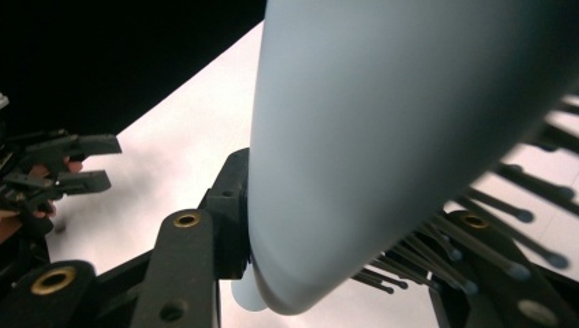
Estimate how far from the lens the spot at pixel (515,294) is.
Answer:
2.2 inches
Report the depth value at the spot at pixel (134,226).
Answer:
13.5 inches
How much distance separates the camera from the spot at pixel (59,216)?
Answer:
16.0 inches
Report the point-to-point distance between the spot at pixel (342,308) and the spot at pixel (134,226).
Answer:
10.1 inches
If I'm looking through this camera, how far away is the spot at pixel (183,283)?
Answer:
2.2 inches
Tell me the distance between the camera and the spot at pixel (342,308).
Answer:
8.4 inches
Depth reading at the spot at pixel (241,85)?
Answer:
17.9 inches
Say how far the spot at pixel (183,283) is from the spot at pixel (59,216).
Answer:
18.2 inches
